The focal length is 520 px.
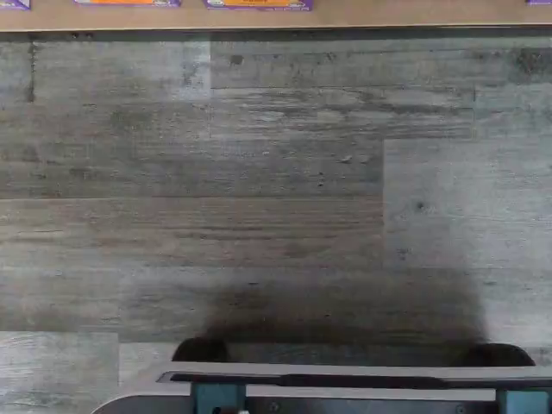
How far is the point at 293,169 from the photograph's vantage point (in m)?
0.752

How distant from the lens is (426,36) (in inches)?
28.88

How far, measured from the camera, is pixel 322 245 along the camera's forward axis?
2.472 ft

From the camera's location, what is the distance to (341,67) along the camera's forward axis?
0.743m

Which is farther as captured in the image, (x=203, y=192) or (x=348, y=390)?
(x=203, y=192)

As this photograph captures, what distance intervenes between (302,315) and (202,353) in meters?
0.171

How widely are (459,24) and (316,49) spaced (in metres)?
0.194

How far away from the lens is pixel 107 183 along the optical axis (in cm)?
77.2

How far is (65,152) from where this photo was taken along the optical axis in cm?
77.5

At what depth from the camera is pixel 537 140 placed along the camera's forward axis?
0.727 m

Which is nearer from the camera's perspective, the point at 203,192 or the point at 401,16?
the point at 401,16

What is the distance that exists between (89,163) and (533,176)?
63.7 centimetres

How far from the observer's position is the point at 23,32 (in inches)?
28.07

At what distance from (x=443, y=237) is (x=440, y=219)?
26mm

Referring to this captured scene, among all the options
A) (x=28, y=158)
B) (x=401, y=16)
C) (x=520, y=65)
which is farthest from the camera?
(x=28, y=158)

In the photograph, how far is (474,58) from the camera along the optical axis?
2.395 feet

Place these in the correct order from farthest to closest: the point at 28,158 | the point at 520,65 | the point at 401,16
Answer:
the point at 28,158, the point at 520,65, the point at 401,16

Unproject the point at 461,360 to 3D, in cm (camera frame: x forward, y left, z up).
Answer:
(74.5, -25.4, -20.4)

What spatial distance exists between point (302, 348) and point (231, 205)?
233mm

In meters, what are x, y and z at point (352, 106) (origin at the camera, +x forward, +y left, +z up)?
(0.744, -0.099, 0.157)

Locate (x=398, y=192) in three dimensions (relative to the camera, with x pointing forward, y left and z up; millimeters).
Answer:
(743, -165, 34)

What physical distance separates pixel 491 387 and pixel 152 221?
0.510 metres

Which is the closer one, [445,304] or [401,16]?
[401,16]
